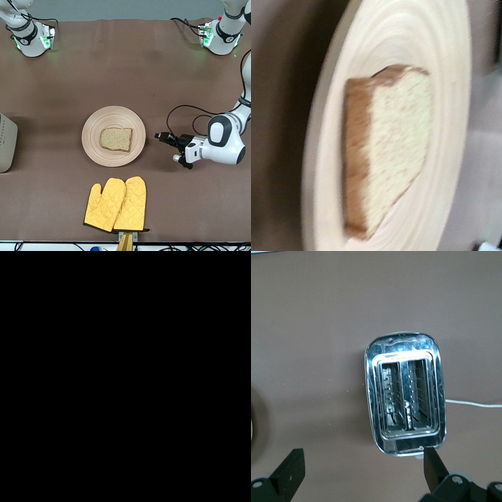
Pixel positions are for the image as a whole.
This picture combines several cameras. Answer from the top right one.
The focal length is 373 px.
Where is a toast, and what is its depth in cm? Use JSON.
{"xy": [389, 149], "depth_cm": 27.4}
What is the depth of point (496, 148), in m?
0.864
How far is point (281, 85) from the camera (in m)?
0.221
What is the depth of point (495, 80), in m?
0.715
